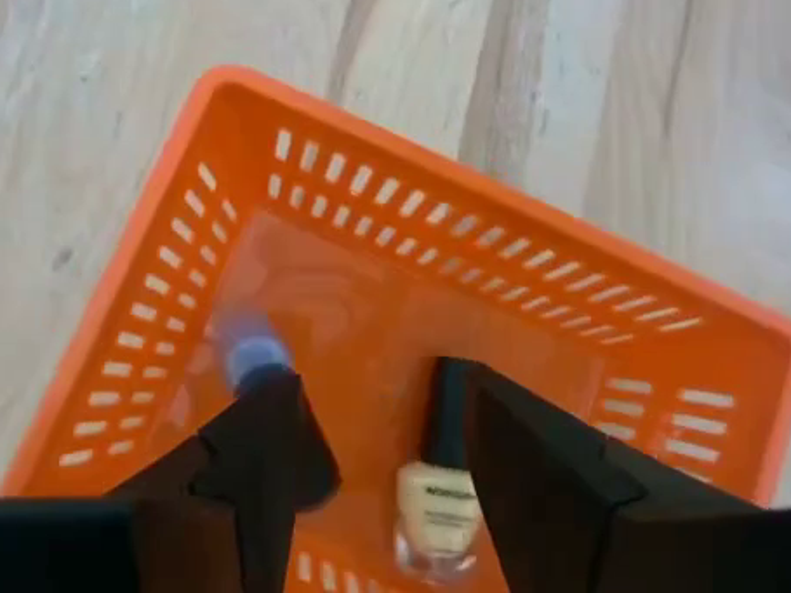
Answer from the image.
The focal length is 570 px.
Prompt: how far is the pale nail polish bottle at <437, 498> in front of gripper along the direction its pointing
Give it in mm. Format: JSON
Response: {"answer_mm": 29}

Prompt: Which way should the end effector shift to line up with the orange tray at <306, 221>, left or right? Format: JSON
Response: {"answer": "left"}

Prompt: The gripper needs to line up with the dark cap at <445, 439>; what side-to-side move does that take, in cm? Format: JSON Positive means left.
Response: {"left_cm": -2.3}

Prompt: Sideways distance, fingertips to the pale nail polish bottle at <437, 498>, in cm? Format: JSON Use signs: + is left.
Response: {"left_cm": -2.0}

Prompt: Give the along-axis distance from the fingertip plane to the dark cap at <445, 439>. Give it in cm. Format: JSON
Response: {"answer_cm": 3.8}

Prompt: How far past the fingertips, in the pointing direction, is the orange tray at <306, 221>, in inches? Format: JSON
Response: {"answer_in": 2.8}

